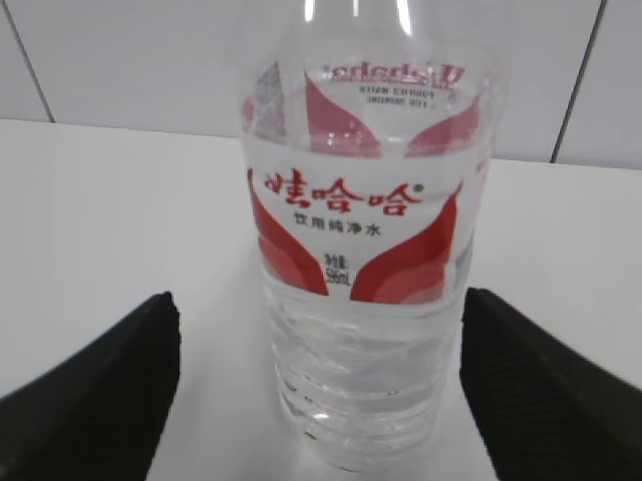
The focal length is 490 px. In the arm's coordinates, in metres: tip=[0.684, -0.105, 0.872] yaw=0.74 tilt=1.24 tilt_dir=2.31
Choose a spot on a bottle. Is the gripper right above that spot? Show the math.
Bottle: at (365, 301)
Where the gripper would land: (315, 476)
Error right in the image: about 0.012 m
Error up in the image: about 0.009 m
Image right, in the arm's axes = (cos(yaw), sin(yaw)) = (cos(0.74), sin(0.74)) = (0.738, 0.674)
Image up, in the arm's axes = (-sin(yaw), cos(yaw)) = (-0.674, 0.738)
Move = error right * image right + error up * image up = 0.012 * (0.738, 0.674) + 0.009 * (-0.674, 0.738) = (0.003, 0.015) m
Goal = tip + move = (0.684, -0.105) + (0.003, 0.015) = (0.687, -0.090) m
Length of the move = sqrt(0.003^2 + 0.015^2) = 0.015 m
Lined up (within 0.02 m)? 0.015 < 0.02, so yes
